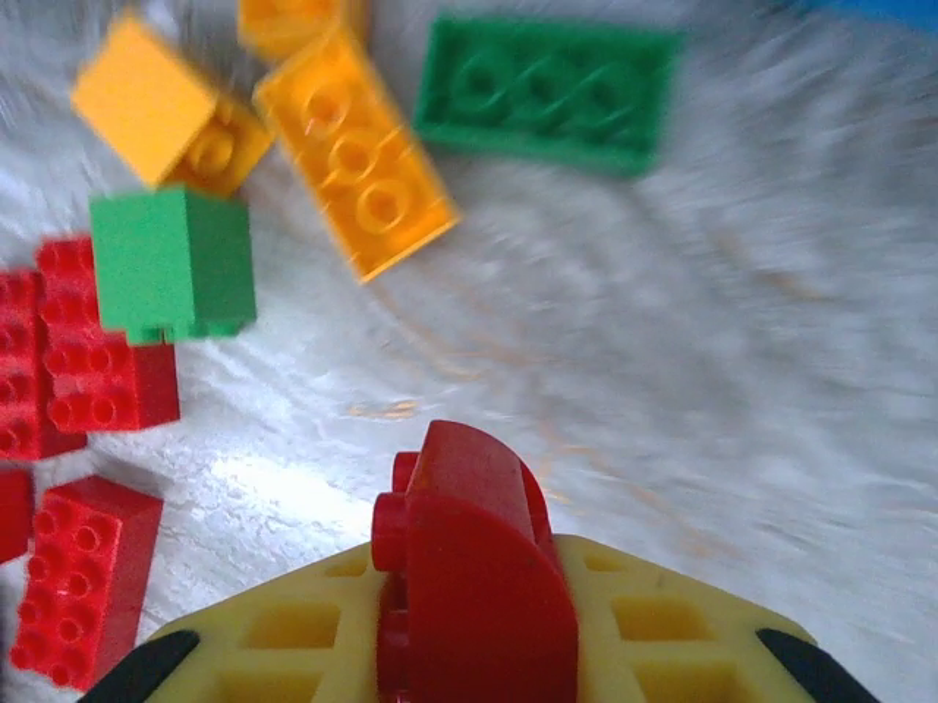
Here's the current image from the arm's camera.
> If motion from the long yellow lego at (370,175)'s position to the green lego at (173,274)'s position continued one more equal step, would it end up to the left or right of the green lego at (173,274)?
Left
> To stop the long yellow lego at (370,175) from being pushed sideways into the red lego at (95,526), which side of the long yellow lego at (370,175) should a stopper go on, right or left, as the camera sees it?
Left
> Would the long yellow lego at (370,175) have a smaller row number than the red lego at (95,526) in an image array where row 0 is the top?
Yes
